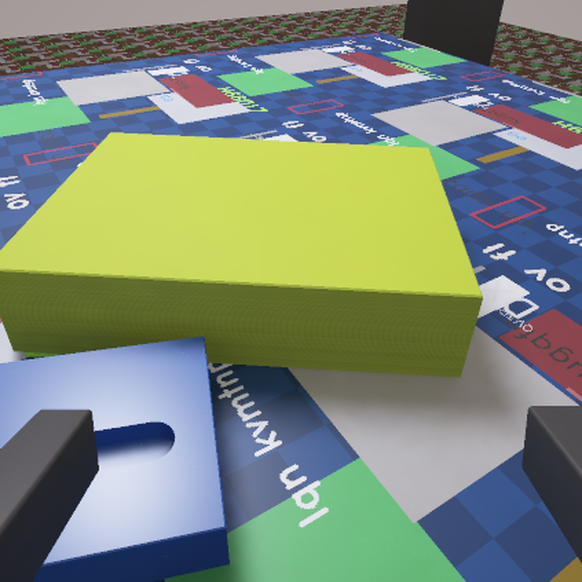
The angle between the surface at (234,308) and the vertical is 0°.
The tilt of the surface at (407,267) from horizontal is 0°.
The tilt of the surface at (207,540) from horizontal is 90°.
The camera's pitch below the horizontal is 38°.
